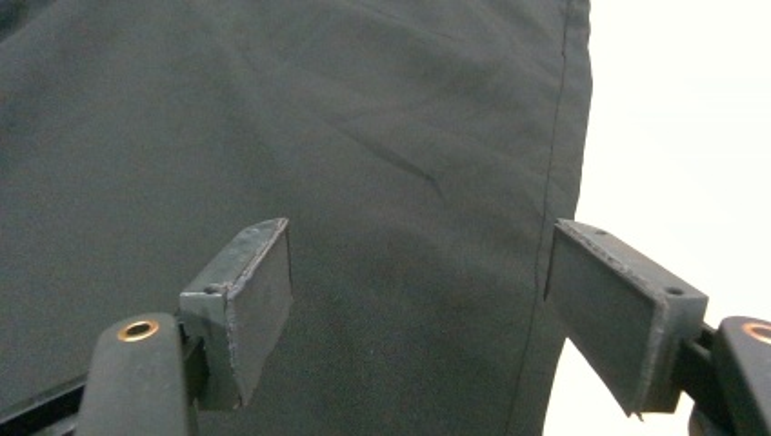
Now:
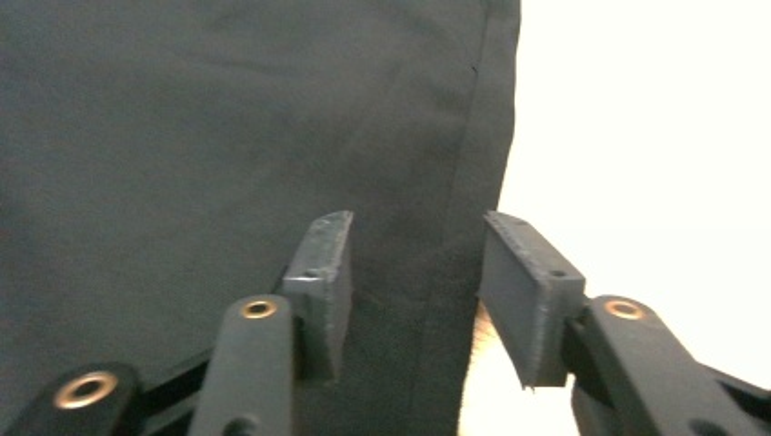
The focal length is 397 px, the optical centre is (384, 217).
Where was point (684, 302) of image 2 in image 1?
[690, 211]
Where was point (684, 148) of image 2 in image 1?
[691, 126]
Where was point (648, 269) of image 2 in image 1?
[667, 190]
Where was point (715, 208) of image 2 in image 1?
[711, 163]
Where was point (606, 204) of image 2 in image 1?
[639, 150]
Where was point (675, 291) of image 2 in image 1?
[685, 205]
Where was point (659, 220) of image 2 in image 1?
[674, 164]
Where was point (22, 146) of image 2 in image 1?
[243, 46]
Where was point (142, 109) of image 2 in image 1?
[328, 38]
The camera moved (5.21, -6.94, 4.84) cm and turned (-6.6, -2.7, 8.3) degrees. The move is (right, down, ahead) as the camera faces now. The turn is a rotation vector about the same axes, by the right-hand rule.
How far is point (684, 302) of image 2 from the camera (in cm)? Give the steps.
Same point in image 1: (690, 211)
Lens distortion: small
With the camera's turn undone = (690, 211) rotated by (6.6, 2.7, -8.3) degrees = (718, 116)
Disparity in y = 116 - 302 = -186 px
Pixels from centre = 116 - 217 = -101 px
Depth = (focal length * move down - pixels from centre * move ahead) / disparity = (397 * (-6.94) - (-101) * 4.84) / (-186) = (-2755.18 - (-488.84)) / (-186) = -2266.34 / (-186) = 12.2 cm
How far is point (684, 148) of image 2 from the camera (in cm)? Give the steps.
Same point in image 1: (691, 126)
Lens distortion: small
With the camera's turn undone = (691, 126) rotated by (6.6, 2.7, -8.3) degrees = (714, 23)
Disparity in y = 23 - 148 = -125 px
Pixels from centre = 23 - 217 = -194 px
Depth = (focal length * move down - pixels from centre * move ahead) / disparity = (397 * (-6.94) - (-194) * 4.84) / (-125) = (-2755.18 - (-938.96)) / (-125) = -1816.22 / (-125) = 14.5 cm
